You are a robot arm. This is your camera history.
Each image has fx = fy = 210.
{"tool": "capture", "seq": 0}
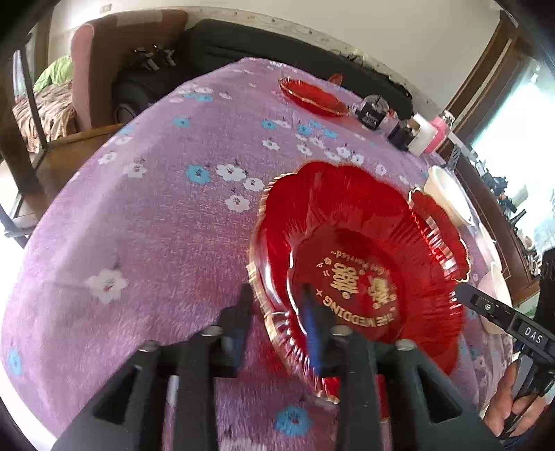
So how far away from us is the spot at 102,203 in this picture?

The distance between the lens and the spot at 102,203 is 4.7 in.

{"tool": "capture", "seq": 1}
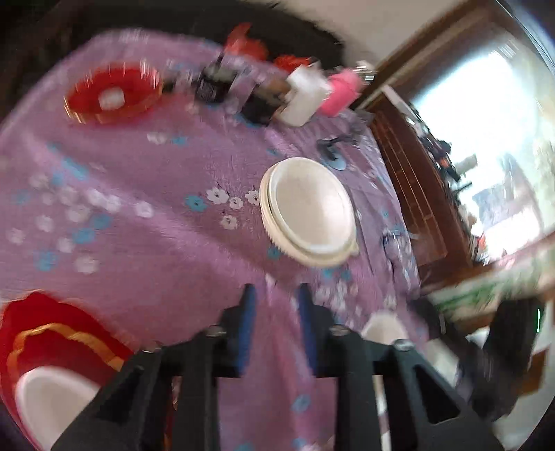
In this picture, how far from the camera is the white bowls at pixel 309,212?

The distance between the lens and the white bowls at pixel 309,212 is 12.0 in.

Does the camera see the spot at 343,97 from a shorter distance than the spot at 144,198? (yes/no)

no

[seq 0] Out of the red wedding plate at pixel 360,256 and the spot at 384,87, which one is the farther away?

Between the red wedding plate at pixel 360,256 and the spot at 384,87, the one lying at greater depth is the spot at 384,87.

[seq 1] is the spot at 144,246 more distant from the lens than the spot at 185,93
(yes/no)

no

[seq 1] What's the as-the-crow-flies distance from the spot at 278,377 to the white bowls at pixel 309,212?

The distance from the spot at 278,377 to the white bowls at pixel 309,212 is 8.7 in.

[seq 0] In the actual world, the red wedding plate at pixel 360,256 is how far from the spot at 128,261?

As the crow flies, the red wedding plate at pixel 360,256 to the spot at 128,261 is 7.4 in.

